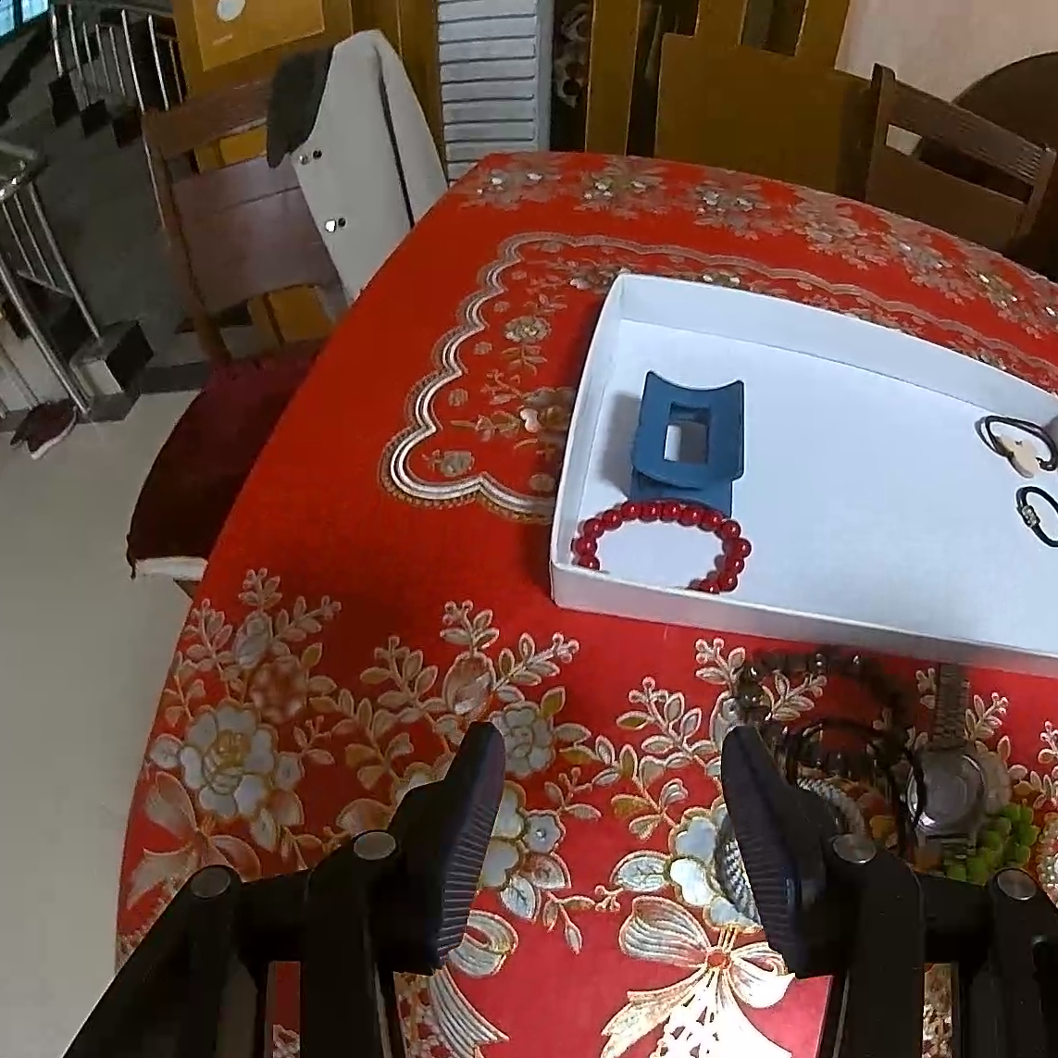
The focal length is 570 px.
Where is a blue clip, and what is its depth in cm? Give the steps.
Location: (661, 478)
Endpoints: (635, 434), (742, 449)
Span in the image = sqrt((742 - 635)^2 + (449 - 434)^2) = 108 px
Physical span ≈ 4.7 cm
Distance from the camera = focal length * physical span / span in the image = 570 * 4.7 / 108 = 24.8 cm
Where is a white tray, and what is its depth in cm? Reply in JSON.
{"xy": [882, 524], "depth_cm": 26.1}
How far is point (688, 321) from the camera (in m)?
0.315
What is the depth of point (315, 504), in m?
0.247
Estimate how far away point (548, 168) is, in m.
0.454
